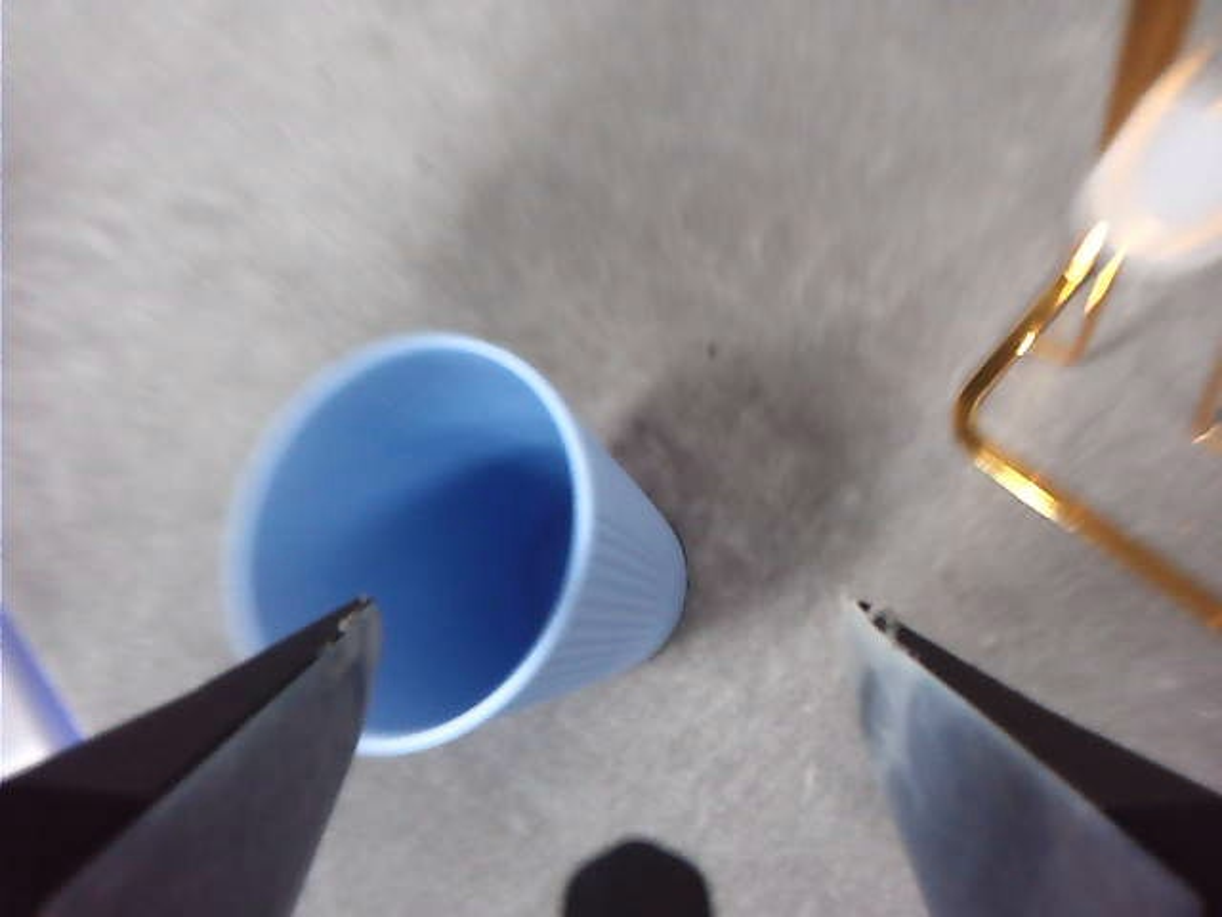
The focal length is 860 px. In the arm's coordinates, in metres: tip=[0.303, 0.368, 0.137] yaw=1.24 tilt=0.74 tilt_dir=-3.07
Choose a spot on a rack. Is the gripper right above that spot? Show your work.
Rack: at (1053, 490)
Where the gripper would land: (762, 666)
Offset right in the image ~ 0.078 m
Offset up in the image ~ 0.045 m
Image right, in the arm's axes = (cos(yaw), sin(yaw)) = (cos(1.24), sin(1.24)) = (0.325, 0.946)
Image up, in the arm's axes = (-sin(yaw), cos(yaw)) = (-0.946, 0.325)
Move = offset right * image right + offset up * image up = 0.078 * (0.325, 0.946) + 0.045 * (-0.946, 0.325) = (-0.017, 0.088) m
New position = tip + move = (0.303, 0.368) + (-0.017, 0.088) = (0.286, 0.456) m
Distance to move = sqrt((-0.017)**2 + 0.088**2) = 0.090 m
Lined up (within 0.02 m)? 0.090 >= 0.02, so no
